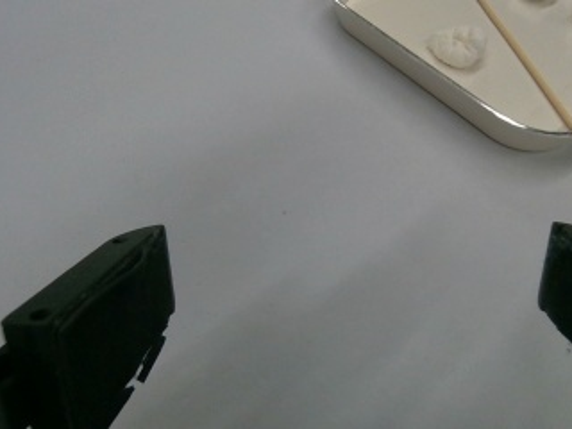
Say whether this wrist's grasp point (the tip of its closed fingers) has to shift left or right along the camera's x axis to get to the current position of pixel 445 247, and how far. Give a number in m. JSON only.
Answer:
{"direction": "right", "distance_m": 0.041}

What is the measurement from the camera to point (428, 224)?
0.145 m

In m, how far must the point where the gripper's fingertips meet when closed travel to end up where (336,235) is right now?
0.032

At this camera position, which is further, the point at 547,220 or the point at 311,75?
the point at 311,75

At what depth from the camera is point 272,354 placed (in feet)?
0.409

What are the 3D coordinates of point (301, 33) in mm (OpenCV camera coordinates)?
(8, -96, 206)

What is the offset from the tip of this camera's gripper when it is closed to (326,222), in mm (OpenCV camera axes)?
(-3, -4, 35)

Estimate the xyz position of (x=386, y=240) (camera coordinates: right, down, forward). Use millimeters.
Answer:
(38, 10, 143)

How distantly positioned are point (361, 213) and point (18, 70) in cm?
18.3

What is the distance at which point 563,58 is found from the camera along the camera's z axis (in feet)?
0.604

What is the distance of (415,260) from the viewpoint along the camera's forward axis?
0.452 feet

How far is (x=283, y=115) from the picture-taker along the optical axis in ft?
0.579

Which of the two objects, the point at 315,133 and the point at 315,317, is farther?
the point at 315,133

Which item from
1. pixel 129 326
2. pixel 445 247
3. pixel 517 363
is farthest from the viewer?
pixel 445 247

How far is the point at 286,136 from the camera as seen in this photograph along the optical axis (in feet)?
0.558

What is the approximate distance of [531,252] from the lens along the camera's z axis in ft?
0.447

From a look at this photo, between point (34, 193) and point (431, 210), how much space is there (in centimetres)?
15.8

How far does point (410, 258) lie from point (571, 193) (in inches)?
2.94

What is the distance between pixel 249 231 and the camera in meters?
0.148

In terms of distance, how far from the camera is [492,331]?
12.4cm

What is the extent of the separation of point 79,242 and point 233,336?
70 mm

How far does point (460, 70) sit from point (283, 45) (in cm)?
9.0

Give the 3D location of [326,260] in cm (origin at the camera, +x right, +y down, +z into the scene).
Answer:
(1.5, 1.7, 14.0)

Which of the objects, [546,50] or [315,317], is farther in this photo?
[546,50]

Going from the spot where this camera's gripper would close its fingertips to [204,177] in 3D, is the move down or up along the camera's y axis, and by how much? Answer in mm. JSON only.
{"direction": "up", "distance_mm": 22}

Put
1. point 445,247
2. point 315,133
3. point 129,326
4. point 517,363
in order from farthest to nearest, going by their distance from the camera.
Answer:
point 315,133, point 445,247, point 517,363, point 129,326

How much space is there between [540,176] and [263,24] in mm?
157
